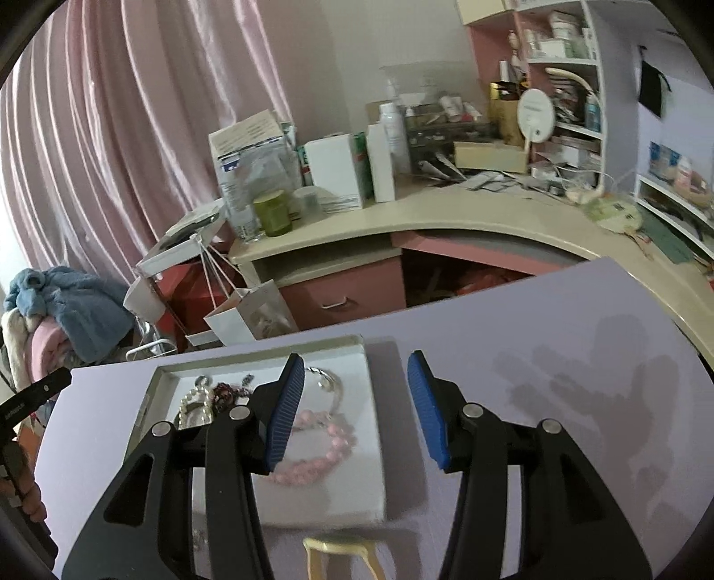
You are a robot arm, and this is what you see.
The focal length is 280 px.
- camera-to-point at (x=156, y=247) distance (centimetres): 62
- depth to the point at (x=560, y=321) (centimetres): 26
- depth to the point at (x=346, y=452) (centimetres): 21
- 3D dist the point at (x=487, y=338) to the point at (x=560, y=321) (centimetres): 10
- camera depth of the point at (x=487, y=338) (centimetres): 28
